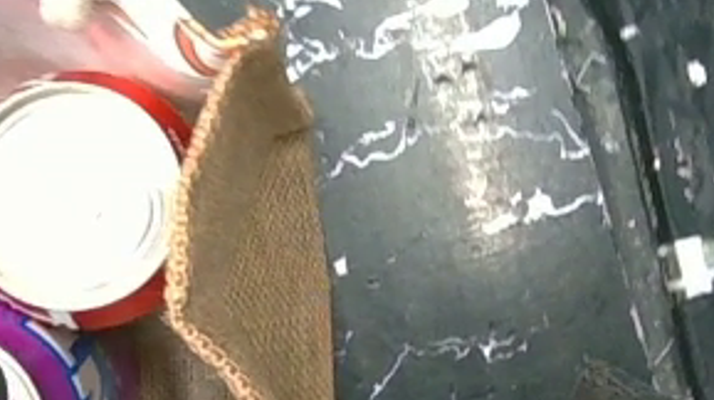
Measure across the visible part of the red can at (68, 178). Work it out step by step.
Physical size ≈ 5.9 cm
Endpoints: (46, 318), (86, 72)
Apparent size = √((86 - 46)² + (318 - 72)²) = 249 px
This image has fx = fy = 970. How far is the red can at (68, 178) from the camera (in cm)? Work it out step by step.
Depth = focal length × physical size / apparent size = 970 × 5.9 / 249 = 23.0 cm
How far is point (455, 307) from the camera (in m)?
0.346
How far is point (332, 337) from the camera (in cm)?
34.5
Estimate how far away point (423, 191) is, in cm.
34.5
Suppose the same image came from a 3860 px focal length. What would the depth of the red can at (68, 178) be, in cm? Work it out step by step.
Depth = focal length × physical size / apparent size = 3860 × 5.9 / 249 = 91.5 cm
